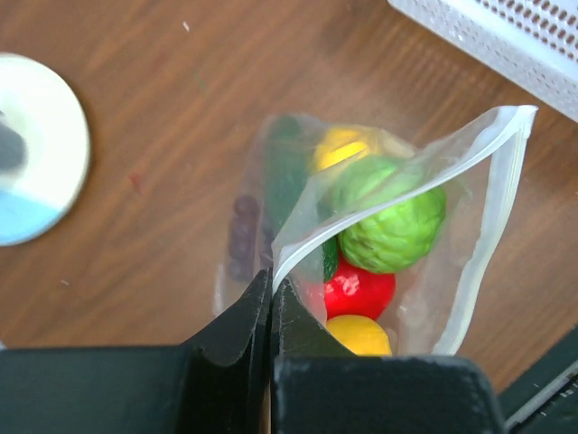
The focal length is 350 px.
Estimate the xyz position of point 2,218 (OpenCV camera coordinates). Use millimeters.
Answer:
(-322, -2, 383)

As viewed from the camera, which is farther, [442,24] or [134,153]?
[134,153]

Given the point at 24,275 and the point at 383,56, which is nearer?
the point at 383,56

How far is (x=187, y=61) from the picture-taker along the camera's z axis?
379 mm

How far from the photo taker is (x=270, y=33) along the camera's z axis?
371 mm

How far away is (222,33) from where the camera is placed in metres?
0.377

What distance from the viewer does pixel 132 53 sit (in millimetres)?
386

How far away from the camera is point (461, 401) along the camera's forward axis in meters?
0.031

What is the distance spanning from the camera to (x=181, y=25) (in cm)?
38.1

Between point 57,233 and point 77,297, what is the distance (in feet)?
0.245

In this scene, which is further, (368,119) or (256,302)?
(368,119)

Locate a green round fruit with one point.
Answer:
(393, 217)

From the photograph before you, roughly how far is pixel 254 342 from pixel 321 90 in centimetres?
32.9

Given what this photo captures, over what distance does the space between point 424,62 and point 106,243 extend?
1.263 feet

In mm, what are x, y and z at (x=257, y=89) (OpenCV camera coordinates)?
(-39, -138, 370)

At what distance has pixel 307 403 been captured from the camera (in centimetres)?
3.0

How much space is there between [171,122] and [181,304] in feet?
0.638

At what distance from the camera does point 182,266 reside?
371 millimetres

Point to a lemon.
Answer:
(339, 145)
